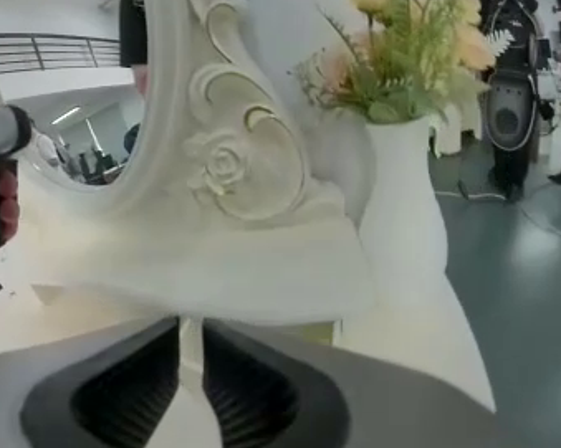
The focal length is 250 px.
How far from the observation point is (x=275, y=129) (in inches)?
9.98

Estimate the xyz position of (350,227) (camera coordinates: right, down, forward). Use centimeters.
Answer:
(7.8, 0.4, 29.3)

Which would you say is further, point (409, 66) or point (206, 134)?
point (206, 134)

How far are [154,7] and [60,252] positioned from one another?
491 mm

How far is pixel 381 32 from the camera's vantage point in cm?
15.9

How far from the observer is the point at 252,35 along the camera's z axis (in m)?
0.220

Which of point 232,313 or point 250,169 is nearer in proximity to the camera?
point 232,313

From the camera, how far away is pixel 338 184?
0.958ft

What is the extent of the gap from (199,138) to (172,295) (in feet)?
0.585

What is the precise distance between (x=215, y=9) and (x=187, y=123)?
0.125m

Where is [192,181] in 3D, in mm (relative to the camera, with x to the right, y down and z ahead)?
(-107, -54, 295)

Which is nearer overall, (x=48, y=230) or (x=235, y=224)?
(x=235, y=224)

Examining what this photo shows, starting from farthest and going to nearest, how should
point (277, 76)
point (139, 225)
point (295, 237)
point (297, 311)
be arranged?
point (139, 225)
point (295, 237)
point (277, 76)
point (297, 311)

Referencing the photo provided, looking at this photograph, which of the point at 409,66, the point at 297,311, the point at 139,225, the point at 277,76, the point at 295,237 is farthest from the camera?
the point at 139,225

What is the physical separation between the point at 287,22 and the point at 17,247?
2.374 feet

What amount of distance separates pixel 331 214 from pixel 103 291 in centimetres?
30.1

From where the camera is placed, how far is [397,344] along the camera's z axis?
28.1 cm

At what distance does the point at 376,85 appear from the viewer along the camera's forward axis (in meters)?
0.189

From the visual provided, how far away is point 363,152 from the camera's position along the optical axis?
0.878ft

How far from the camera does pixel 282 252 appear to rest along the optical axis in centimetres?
27.9

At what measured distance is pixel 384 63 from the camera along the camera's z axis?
0.172 m

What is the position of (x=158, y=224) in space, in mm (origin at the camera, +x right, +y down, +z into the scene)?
(-181, 3, 344)

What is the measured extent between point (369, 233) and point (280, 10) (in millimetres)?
252
